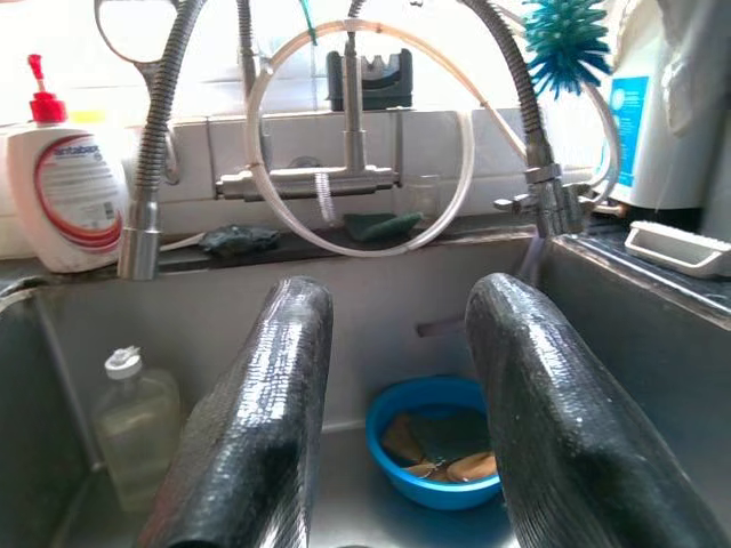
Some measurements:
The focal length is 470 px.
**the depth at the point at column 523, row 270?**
Approx. 49.0cm

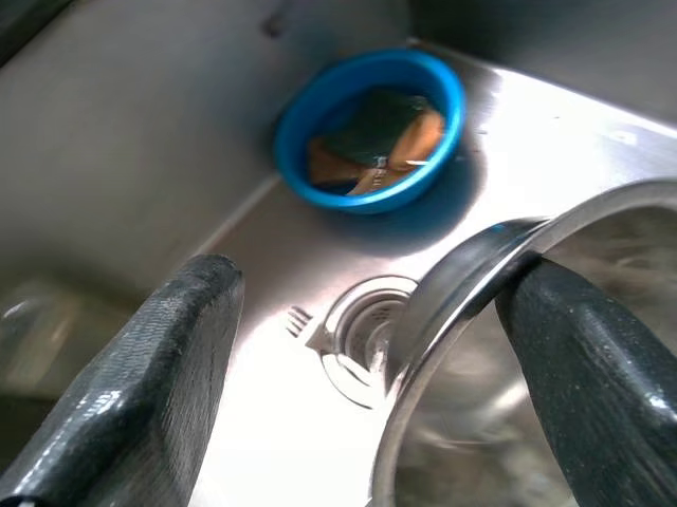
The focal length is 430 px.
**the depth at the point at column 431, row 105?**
Approx. 33.7cm

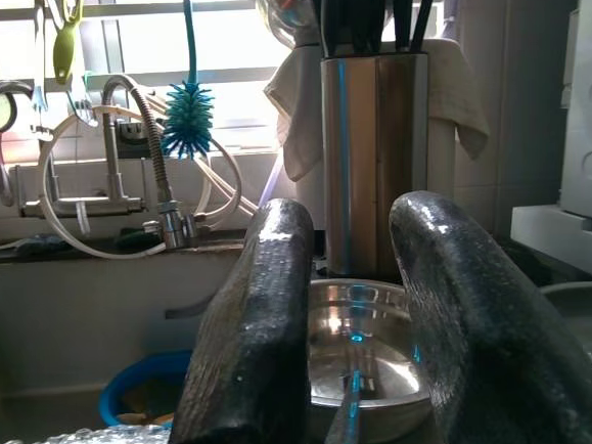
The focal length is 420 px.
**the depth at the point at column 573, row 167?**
Approx. 48.4cm

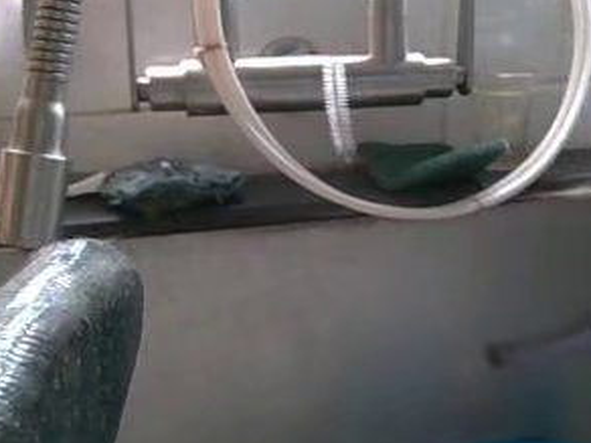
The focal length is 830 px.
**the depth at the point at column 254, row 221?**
Approx. 43.3cm

